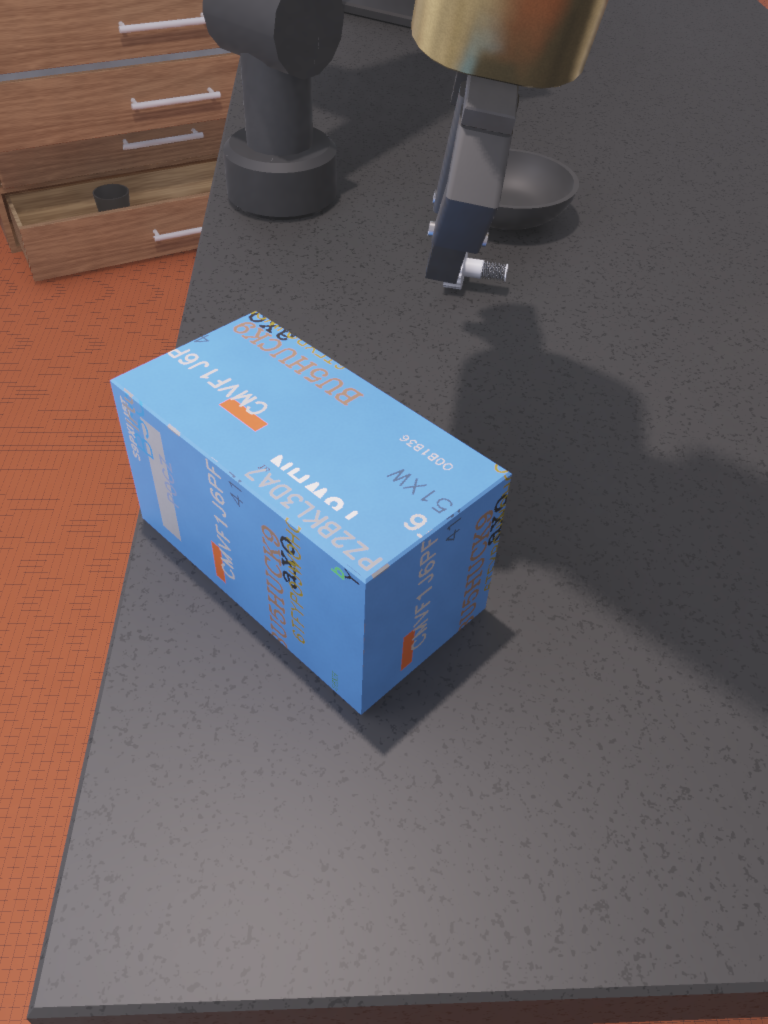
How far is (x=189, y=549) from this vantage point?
32.0 centimetres

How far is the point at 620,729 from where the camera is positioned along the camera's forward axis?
283 mm

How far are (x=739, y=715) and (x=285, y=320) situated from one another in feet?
0.940

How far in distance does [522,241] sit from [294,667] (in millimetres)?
327

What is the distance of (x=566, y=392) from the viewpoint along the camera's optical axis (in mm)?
410

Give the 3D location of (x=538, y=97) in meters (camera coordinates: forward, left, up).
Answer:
(0.678, -0.123, 0.329)

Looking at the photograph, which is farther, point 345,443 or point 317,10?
point 317,10

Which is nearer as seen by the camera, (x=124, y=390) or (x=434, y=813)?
(x=434, y=813)

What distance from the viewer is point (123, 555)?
1.230 meters

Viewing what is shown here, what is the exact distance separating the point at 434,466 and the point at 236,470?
6.1cm

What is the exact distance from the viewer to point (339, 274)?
47.8cm

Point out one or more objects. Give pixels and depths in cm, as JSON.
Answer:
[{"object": "box", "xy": [313, 500], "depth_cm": 25.4}]

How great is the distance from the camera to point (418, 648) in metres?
0.288

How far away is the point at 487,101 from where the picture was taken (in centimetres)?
24.0

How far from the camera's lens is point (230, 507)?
273 millimetres

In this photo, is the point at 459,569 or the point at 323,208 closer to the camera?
the point at 459,569

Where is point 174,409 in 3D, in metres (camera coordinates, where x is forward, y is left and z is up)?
(0.282, 0.069, 0.034)

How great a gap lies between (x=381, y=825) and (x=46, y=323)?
5.193 ft
